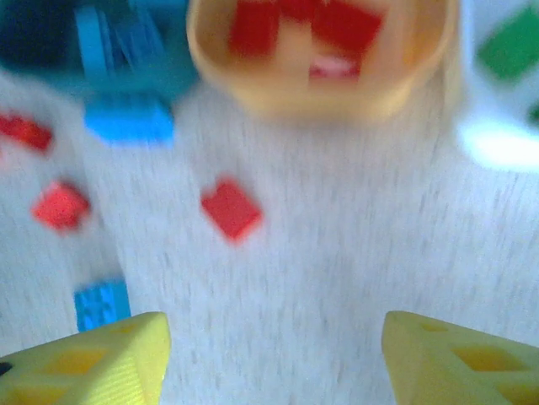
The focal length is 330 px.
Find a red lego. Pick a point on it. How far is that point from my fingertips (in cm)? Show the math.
Where the fingertips would meet: at (275, 328), depth ≈ 9.3 cm
Red lego: at (232, 209), depth ≈ 24.0 cm
Ahead = object depth - fingertip depth = 24.0 - 9.3 = 14.7 cm
Right of the fingertips ≈ -2.9 cm
Down from the fingertips ≈ -3.2 cm
Distance = sqrt(ahead^2 + right^2 + down^2) = sqrt(14.7^2 + (-2.9)^2 + (-3.2)^2) = 15.3 cm
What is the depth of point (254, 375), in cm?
23.0
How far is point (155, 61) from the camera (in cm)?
21.7
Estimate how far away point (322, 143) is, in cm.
25.4
